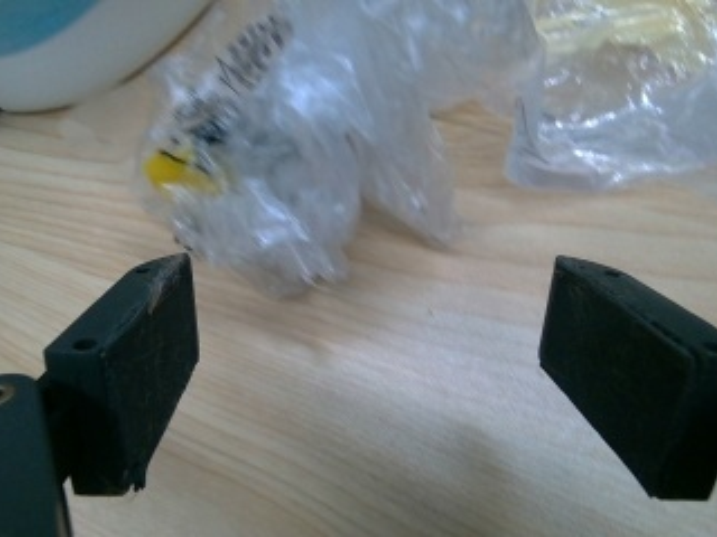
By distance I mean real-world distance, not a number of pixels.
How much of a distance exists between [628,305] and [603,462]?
6.5cm

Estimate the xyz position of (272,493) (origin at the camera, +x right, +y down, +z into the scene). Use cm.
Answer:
(-2.1, 5.6, 11.9)

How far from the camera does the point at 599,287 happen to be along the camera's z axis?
82 millimetres

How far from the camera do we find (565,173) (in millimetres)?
168

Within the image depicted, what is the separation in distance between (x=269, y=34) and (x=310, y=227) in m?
0.056

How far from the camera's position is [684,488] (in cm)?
7.1

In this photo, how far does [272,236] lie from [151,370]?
5.9cm

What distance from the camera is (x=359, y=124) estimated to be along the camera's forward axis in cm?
12.6

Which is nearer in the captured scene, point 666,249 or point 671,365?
point 671,365

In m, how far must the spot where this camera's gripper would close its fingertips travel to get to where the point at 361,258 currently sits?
0.044

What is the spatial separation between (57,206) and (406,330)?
0.434 ft

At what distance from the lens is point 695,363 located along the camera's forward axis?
66 millimetres

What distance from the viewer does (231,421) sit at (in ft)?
0.420

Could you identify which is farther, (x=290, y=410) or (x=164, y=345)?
(x=290, y=410)

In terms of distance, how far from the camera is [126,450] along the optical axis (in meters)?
0.066

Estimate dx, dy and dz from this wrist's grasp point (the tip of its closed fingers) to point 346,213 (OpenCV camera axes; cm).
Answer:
(-0.5, -2.1, 1.6)

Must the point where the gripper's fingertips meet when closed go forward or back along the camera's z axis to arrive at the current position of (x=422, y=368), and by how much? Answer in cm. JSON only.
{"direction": "forward", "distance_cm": 2.3}

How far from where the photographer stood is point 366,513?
116mm

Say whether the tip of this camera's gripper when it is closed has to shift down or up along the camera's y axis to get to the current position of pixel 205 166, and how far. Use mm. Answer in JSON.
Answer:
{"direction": "up", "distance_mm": 34}

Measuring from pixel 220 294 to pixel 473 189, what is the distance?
3.64 inches

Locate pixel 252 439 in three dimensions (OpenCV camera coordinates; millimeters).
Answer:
(-28, 45, 126)

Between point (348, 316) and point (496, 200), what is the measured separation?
0.218 feet

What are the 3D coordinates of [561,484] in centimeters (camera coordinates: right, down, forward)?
(4.9, 5.2, 12.0)

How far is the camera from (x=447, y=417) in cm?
12.9

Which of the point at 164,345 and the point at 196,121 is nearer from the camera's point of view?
the point at 164,345

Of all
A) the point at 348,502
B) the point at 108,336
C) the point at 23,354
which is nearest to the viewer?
the point at 108,336

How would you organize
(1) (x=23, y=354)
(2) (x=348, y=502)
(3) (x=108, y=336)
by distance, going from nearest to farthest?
(3) (x=108, y=336) < (2) (x=348, y=502) < (1) (x=23, y=354)
